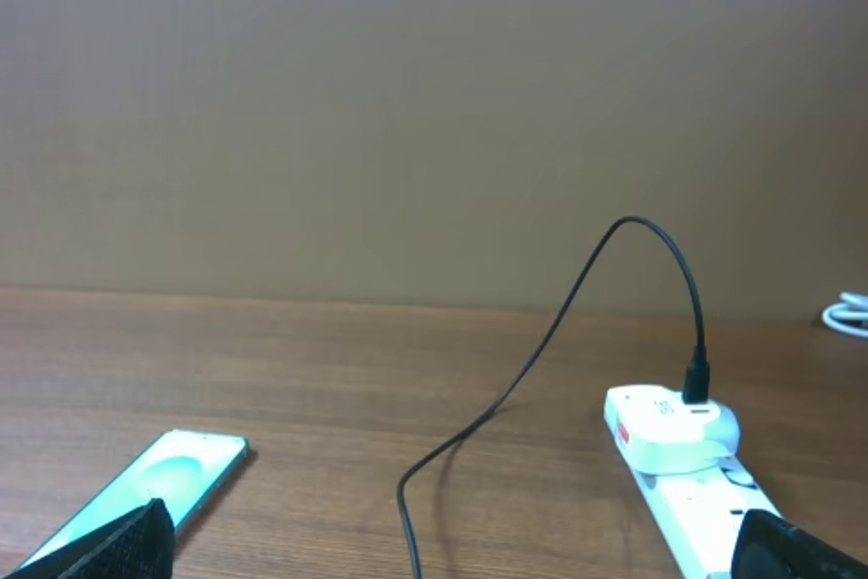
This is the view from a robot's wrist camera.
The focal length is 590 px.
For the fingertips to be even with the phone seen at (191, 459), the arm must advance 24.5 centimeters.
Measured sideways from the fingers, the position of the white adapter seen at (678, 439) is 13.1 centimeters right.
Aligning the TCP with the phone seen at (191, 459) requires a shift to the left.
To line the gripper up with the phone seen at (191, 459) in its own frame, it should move 17.9 centimeters left and 17.6 centimeters down.
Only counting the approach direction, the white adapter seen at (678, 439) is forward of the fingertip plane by 21.3 centimeters.
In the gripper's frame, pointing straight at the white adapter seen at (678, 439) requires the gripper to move down.
